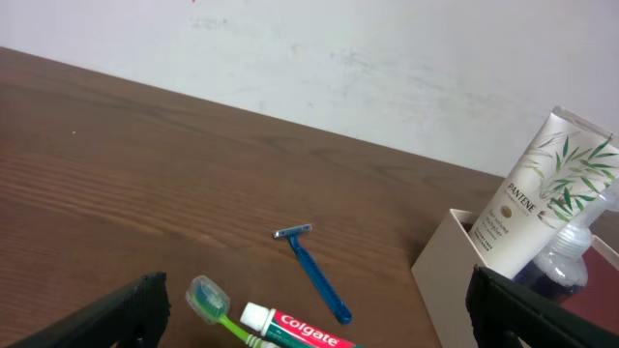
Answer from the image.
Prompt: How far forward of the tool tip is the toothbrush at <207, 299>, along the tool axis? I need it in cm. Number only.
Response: 10.7

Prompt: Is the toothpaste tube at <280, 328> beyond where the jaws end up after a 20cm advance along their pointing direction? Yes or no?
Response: No

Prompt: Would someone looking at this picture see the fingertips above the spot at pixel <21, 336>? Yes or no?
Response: Yes

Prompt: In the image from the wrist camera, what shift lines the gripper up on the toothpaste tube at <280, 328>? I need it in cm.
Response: left 2.3, down 14.1

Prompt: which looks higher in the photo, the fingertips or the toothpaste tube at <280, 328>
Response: The fingertips

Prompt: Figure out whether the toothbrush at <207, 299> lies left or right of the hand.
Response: left

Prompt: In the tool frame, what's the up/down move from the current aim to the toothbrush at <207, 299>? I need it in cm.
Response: down 12.5

